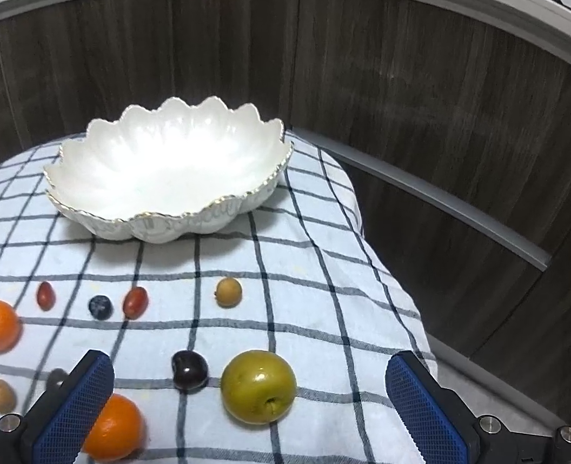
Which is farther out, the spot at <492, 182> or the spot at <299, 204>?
spot at <492, 182>
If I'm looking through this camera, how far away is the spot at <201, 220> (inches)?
10.9
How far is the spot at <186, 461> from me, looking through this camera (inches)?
6.5
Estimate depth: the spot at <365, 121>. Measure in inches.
22.7
